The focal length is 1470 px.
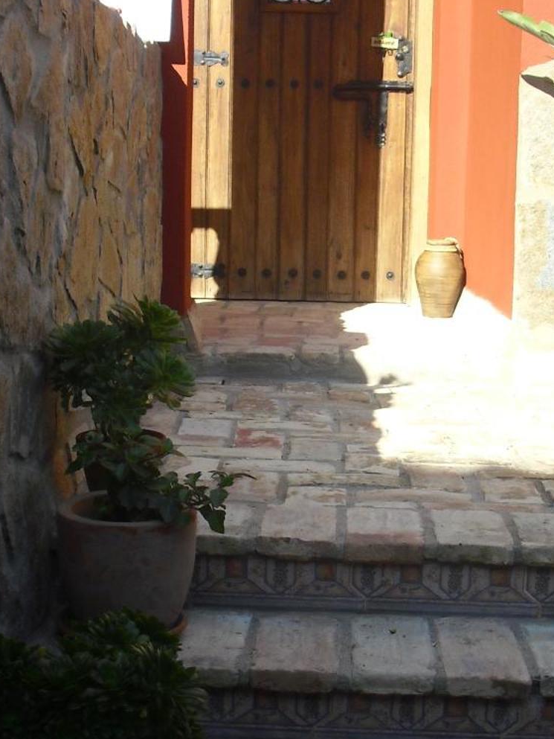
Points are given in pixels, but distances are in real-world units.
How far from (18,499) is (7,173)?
1.79ft

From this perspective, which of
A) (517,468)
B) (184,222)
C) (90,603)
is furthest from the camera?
(184,222)

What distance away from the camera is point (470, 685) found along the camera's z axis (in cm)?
258

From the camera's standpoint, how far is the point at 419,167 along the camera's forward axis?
604cm

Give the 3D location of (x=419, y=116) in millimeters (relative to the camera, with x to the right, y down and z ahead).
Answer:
(584, -1034, 6016)

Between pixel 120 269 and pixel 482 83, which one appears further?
pixel 482 83

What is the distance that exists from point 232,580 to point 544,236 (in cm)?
212

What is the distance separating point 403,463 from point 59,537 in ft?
3.82

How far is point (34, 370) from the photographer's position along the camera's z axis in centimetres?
260

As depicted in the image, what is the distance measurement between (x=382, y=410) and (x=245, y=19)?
7.69ft

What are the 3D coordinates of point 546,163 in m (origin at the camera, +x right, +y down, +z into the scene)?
(0.84, -0.64, 4.59)

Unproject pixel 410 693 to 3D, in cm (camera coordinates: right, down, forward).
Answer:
(24, 57, 259)

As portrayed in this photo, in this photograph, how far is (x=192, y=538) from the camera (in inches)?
104

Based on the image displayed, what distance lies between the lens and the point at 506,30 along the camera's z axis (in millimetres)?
4831

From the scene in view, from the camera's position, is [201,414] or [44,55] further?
[201,414]

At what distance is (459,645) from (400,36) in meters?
3.76

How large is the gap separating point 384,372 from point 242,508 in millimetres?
1723

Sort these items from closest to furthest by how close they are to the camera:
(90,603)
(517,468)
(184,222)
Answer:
(90,603), (517,468), (184,222)

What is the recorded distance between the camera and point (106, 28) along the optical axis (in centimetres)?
345

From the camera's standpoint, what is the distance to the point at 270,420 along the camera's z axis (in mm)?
4046

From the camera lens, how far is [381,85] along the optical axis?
5.99 m

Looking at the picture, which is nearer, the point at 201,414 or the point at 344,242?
the point at 201,414

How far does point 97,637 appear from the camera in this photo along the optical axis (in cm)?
224
